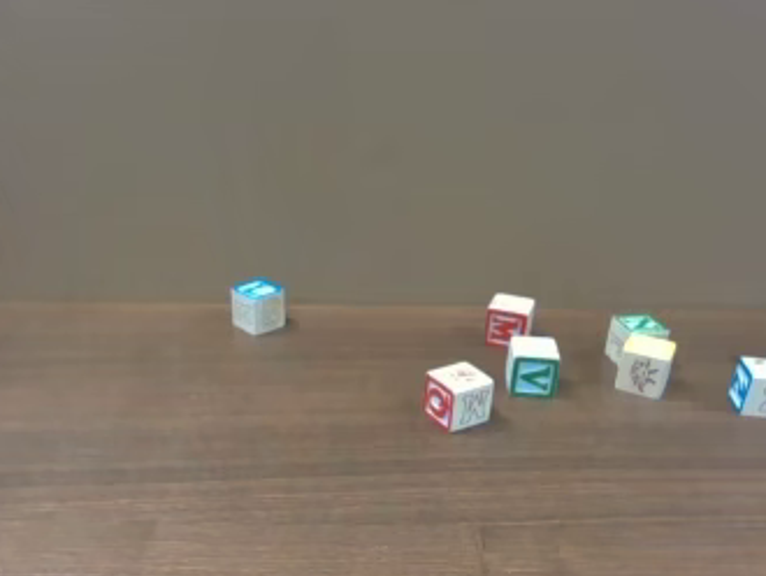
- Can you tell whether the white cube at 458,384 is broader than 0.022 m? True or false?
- true
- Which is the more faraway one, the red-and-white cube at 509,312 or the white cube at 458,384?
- the red-and-white cube
